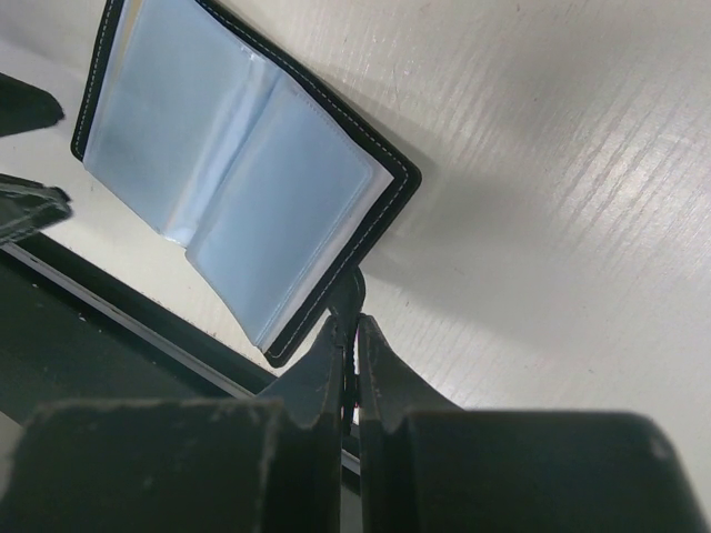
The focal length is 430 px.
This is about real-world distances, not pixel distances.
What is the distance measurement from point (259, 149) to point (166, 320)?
121mm

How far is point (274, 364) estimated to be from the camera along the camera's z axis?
0.591ft

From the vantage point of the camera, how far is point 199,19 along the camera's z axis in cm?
16.1

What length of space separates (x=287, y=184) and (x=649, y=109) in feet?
0.40

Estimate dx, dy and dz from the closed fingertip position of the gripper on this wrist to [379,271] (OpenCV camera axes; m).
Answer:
(0.011, -0.018, 0.030)

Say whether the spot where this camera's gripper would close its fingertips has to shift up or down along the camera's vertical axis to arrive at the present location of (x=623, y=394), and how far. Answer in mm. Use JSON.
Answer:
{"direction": "down", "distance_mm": 28}

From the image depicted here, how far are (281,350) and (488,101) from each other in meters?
0.12

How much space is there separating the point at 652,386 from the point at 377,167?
4.99 inches

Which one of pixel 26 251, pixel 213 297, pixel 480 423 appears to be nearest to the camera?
pixel 480 423

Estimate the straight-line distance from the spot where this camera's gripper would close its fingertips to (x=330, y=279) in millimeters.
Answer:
19

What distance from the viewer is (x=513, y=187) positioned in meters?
0.15

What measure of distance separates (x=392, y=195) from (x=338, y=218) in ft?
0.07

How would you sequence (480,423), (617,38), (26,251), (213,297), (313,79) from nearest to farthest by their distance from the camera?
(480,423) < (617,38) < (313,79) < (213,297) < (26,251)

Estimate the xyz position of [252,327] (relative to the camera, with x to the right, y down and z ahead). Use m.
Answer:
(-0.043, 0.023, 0.179)

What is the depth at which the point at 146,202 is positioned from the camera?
7.83 inches

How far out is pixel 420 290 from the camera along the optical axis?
17.6 cm

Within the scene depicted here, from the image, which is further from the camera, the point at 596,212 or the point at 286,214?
the point at 286,214

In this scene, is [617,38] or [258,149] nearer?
[617,38]

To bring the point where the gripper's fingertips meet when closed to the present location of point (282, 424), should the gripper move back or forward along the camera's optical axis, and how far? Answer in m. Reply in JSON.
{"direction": "back", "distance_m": 0.114}

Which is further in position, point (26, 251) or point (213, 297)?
point (26, 251)

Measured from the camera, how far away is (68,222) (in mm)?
237

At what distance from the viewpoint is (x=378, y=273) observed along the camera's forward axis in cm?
18.0

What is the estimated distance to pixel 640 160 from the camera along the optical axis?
0.14 m

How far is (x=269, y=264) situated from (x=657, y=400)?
0.503 feet

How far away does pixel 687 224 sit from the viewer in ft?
0.45

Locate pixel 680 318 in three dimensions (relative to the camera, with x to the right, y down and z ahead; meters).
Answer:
(0.110, 0.016, 0.145)

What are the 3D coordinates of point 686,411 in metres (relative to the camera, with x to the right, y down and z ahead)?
(0.118, 0.050, 0.154)
